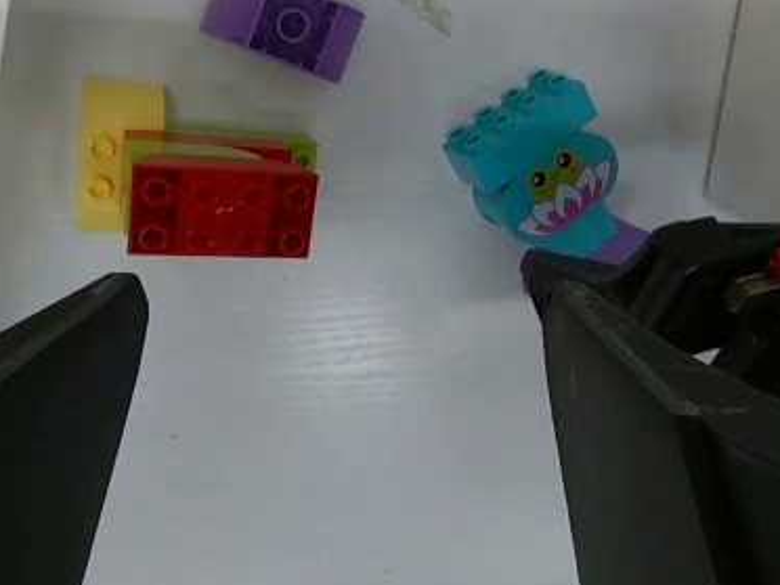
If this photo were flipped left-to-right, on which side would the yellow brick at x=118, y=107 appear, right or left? right
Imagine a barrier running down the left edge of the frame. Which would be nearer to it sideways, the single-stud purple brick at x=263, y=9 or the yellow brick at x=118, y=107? the yellow brick
